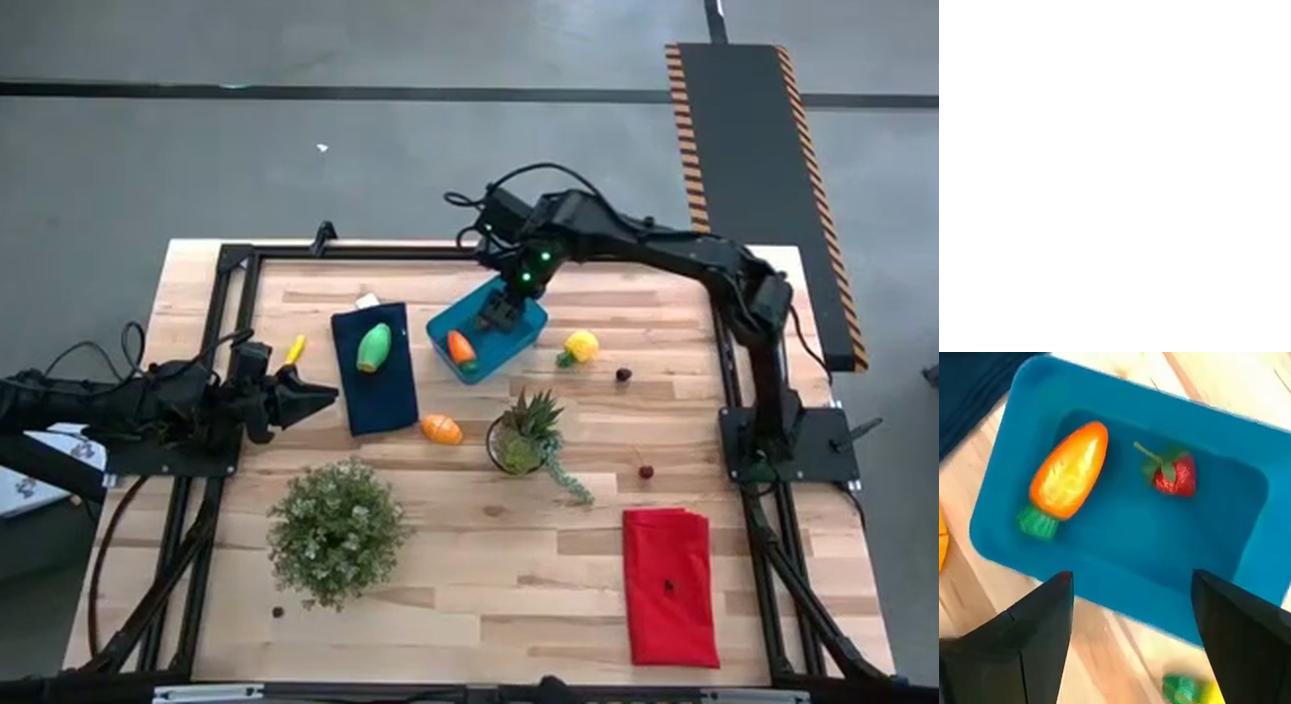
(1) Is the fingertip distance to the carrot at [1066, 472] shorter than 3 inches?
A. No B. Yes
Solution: A
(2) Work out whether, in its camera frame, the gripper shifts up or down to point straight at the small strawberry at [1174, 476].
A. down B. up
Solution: B
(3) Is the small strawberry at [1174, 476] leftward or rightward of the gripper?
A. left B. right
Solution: B
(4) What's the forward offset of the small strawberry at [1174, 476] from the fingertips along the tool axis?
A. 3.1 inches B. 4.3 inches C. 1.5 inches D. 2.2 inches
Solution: B
